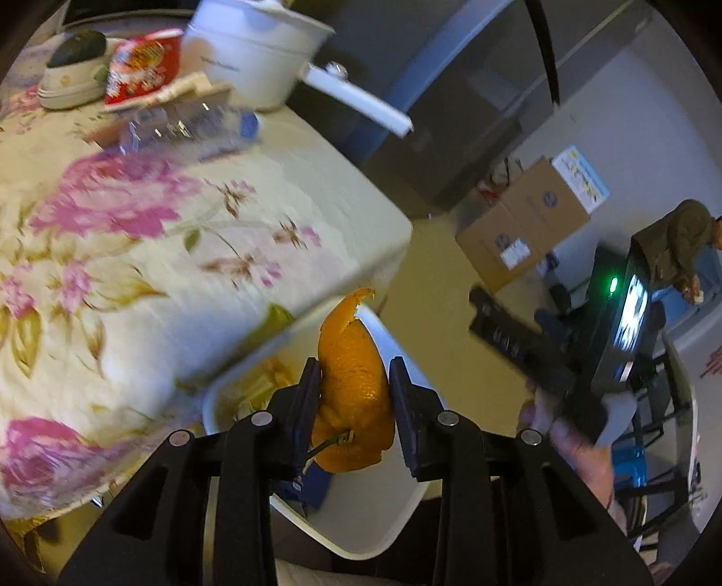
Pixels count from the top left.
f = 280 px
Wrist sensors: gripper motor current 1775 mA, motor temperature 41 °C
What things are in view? A floral-covered table with a white pot, a clear bottle and a red packet, plus a bin, a cardboard box, a black gripper holding orange peel, and a person in the background.
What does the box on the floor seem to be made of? Brown cardboard
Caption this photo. A black gripper holds a piece of orange peel over an open bin beside a table.
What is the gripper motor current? 1775 mA
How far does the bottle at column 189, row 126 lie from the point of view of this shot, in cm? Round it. 20
